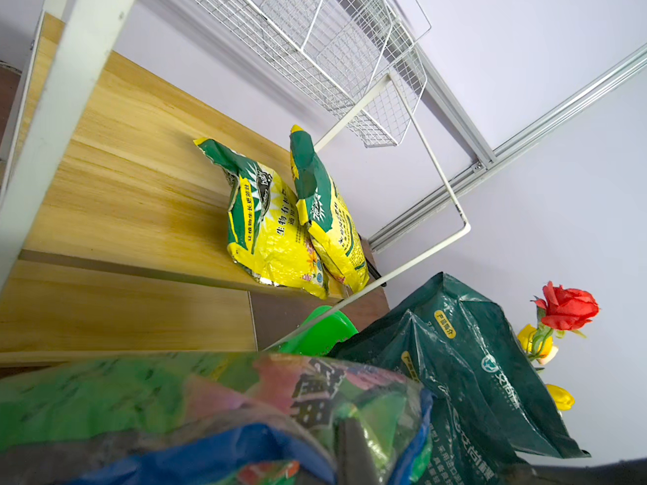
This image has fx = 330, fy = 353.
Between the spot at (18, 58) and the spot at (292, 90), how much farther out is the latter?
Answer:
Roughly 17.6 centimeters
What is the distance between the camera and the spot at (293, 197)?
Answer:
Roughly 32.0 centimeters
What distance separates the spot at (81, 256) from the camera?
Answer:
Roughly 19.2 centimeters
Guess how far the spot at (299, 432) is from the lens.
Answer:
Roughly 7.9 centimeters
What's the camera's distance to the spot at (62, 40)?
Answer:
Roughly 10.5 centimeters
